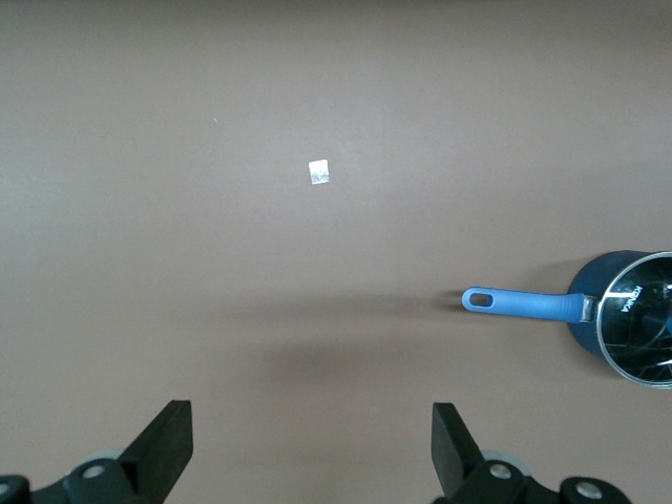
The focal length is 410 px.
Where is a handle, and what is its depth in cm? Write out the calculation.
Location: (526, 305)
Opposite edges: (527, 317), (529, 292)
Apparent size = sqrt((529 - 527)^2 + (317 - 292)^2) = 25 px
Physical size: about 3.0 cm
Distance from the camera = focal length * physical size / apparent size = 410 * 3.0 / 25 = 49.2 cm
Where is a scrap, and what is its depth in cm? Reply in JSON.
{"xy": [318, 173], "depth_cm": 55.8}
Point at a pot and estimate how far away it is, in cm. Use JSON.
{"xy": [631, 336], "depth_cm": 51.1}
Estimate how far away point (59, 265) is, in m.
0.573
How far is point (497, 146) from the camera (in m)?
0.553
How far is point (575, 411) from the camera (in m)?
0.592
